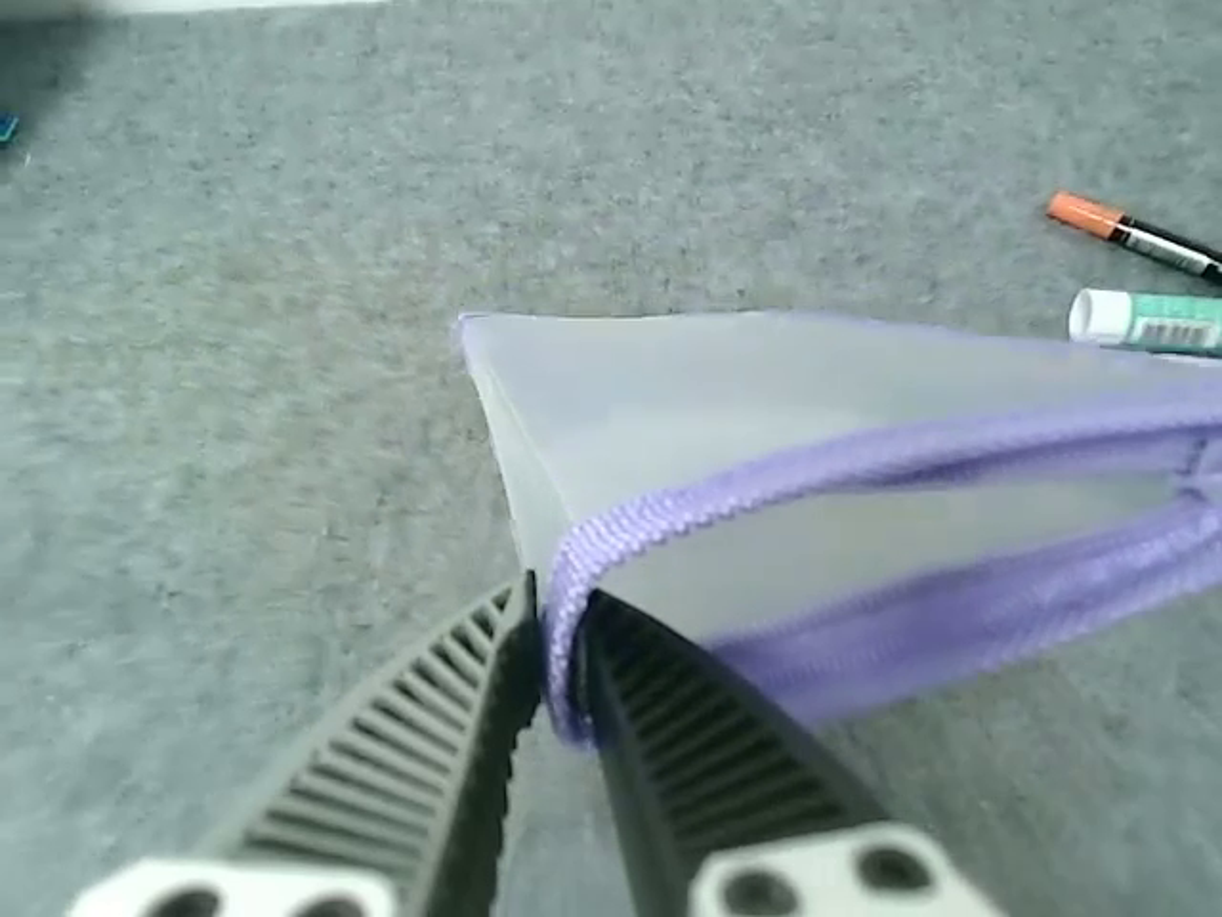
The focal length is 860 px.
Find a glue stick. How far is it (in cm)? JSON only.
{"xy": [1152, 323], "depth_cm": 29.8}
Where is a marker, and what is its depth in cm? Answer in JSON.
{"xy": [1083, 214], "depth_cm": 33.8}
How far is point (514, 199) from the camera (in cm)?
37.1
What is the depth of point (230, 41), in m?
0.449
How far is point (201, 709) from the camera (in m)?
0.259
